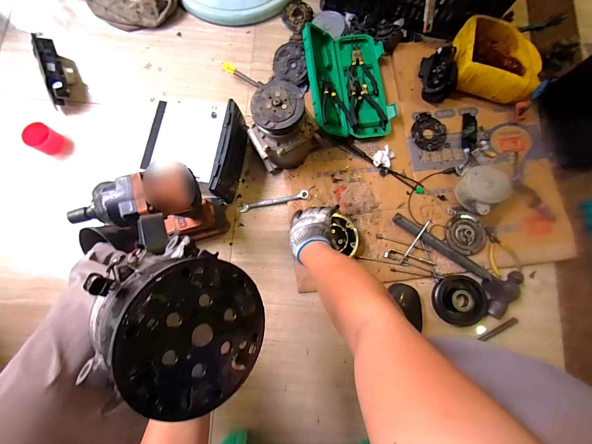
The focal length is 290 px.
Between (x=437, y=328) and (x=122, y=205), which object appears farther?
(x=437, y=328)

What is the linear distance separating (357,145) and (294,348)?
0.522 m

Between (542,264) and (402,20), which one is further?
(402,20)

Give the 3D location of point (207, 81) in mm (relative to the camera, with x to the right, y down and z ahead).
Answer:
(-238, -380, 776)

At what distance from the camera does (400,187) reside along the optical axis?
724 mm

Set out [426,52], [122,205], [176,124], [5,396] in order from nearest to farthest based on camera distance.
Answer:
[5,396] → [122,205] → [176,124] → [426,52]

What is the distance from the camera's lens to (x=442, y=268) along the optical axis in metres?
0.697

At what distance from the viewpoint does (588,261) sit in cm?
70.4

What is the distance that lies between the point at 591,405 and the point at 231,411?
2.040ft

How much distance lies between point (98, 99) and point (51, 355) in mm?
699

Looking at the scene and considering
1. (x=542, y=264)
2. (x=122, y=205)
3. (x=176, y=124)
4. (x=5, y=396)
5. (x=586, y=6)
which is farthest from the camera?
(x=586, y=6)

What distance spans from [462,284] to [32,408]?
30.83 inches

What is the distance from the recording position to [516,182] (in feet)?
2.212

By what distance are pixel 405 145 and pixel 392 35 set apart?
292mm

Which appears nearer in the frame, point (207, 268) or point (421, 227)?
point (207, 268)

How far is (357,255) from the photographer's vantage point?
0.693 m

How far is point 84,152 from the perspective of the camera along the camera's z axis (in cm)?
74.7

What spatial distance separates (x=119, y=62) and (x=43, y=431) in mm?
862

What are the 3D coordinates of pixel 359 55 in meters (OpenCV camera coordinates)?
(0.169, -0.445, 0.766)

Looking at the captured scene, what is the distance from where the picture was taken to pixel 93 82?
0.777 metres

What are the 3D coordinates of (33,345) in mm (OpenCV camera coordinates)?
(-322, 152, 352)

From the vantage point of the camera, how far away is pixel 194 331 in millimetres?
211

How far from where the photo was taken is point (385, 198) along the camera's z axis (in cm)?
71.5
